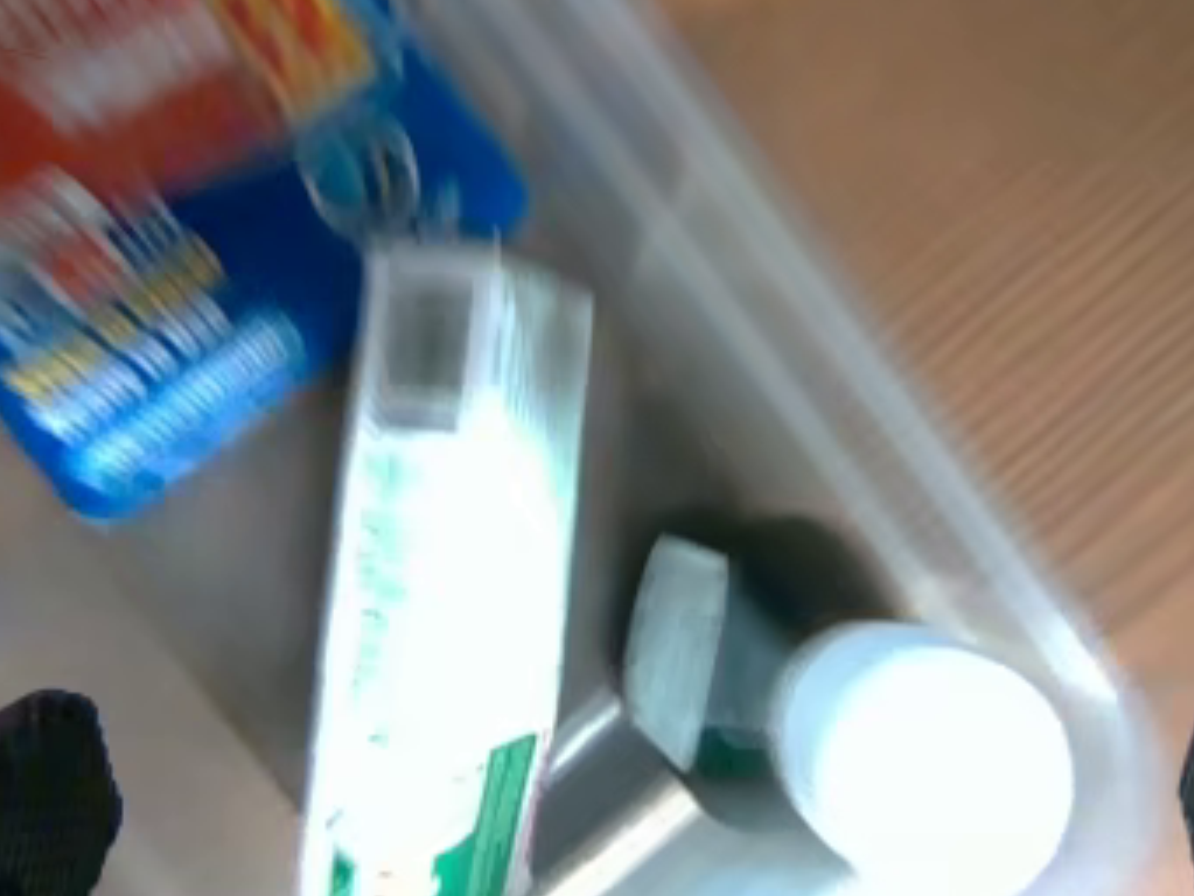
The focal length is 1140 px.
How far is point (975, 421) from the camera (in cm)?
26.1
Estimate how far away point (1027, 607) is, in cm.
25.9
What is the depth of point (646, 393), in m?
0.250
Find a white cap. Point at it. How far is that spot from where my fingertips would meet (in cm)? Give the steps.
Where the fingertips would meet: at (610, 747), depth ≈ 9.5 cm
White cap: at (919, 740), depth ≈ 13.2 cm
Forward = object depth - fingertip depth = 13.2 - 9.5 = 3.7 cm
Right of the fingertips ≈ 3.6 cm
Down from the fingertips ≈ 1.2 cm
Distance = √(forward² + right² + down²) = √(3.7² + 3.6² + 1.2²) = 5.3 cm
